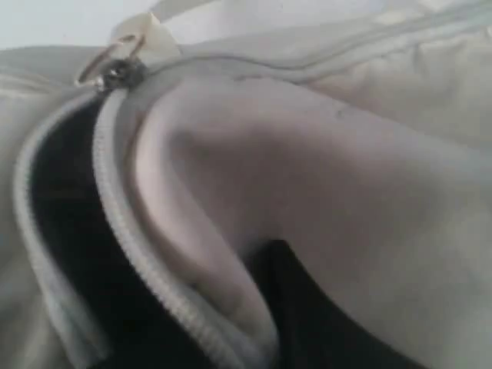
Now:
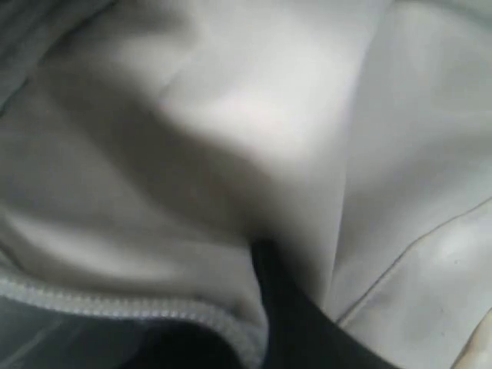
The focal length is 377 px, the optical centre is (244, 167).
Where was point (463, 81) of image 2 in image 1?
out of view
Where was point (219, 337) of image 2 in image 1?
on the gripper
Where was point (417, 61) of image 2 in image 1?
out of view
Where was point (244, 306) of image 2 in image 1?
on the gripper
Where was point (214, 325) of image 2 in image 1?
on the gripper
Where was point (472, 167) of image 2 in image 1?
out of view
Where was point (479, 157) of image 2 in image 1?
out of view
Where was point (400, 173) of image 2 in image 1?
out of view
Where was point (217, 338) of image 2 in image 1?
on the gripper
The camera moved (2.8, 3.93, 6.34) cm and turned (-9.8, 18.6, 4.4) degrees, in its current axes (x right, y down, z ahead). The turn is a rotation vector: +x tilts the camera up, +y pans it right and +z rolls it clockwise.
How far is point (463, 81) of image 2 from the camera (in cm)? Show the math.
Match in image 1: out of view, so can't triangulate
Estimated depth ≈ 14.7 cm
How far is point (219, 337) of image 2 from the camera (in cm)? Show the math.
Match in image 1: it moves with the camera, so can't triangulate
Estimated depth ≈ 6.8 cm
